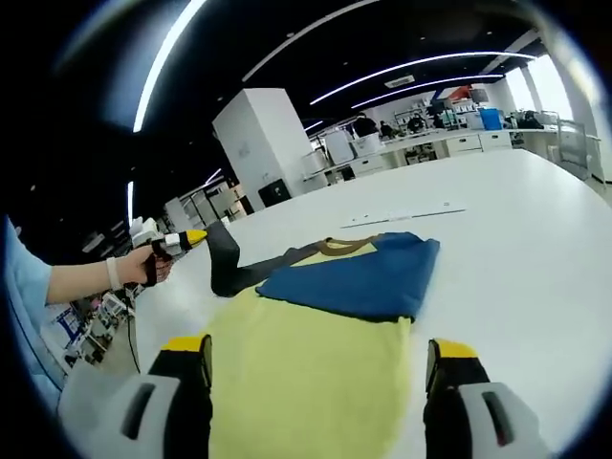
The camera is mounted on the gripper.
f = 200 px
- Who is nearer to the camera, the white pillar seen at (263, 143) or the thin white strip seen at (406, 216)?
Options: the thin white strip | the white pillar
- the thin white strip
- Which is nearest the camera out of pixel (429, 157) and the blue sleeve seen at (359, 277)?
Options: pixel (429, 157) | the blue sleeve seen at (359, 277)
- the blue sleeve seen at (359, 277)
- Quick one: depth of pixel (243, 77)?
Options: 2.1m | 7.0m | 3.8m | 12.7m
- 2.1m
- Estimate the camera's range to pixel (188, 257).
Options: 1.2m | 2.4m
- 1.2m
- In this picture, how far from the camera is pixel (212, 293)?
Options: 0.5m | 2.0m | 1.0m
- 0.5m
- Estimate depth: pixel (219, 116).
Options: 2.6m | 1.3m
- 2.6m
